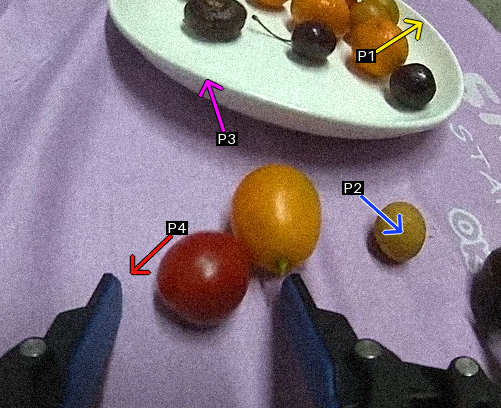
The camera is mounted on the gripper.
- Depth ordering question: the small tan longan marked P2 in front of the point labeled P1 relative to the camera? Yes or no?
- yes
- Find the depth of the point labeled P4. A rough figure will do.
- 0.12 m
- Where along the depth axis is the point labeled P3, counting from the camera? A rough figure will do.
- 0.14 m
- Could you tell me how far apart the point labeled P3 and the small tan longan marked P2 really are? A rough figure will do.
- 0.10 m
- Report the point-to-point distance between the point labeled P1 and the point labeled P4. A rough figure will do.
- 0.29 m
